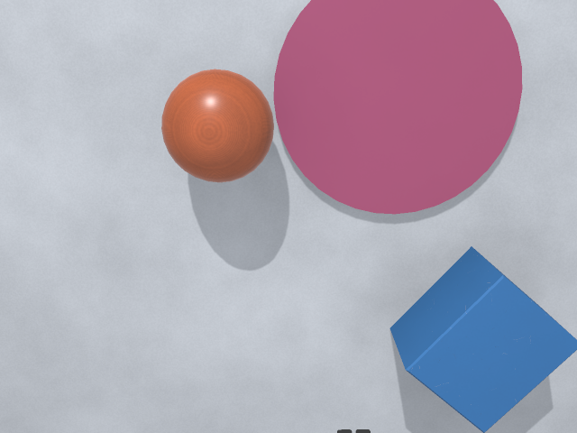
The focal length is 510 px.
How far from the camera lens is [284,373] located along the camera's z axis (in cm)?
24.4

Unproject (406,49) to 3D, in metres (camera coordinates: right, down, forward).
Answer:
(0.047, -0.067, 0.203)

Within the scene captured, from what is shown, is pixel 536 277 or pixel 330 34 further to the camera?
pixel 536 277

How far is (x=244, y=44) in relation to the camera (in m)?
0.21

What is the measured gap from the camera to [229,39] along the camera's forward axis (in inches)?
8.16

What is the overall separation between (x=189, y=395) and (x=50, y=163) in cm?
12.7

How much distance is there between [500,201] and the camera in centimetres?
22.1

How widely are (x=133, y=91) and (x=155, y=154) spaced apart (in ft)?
0.09

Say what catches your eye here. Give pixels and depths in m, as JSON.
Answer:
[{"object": "coaster", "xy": [397, 98], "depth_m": 0.208}, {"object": "block", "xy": [480, 341], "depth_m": 0.197}, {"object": "ball", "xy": [217, 125], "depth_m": 0.174}]

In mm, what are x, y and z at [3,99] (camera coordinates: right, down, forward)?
(-122, -50, 215)

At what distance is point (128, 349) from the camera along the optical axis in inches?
9.57

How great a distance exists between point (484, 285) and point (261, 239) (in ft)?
0.31

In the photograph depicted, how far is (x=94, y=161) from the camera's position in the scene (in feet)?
0.72

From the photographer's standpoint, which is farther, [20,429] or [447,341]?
[20,429]

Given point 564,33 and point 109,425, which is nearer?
point 564,33

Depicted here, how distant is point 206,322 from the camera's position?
0.783 feet

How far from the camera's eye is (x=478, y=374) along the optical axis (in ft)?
0.66

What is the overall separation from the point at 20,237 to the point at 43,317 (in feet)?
0.13
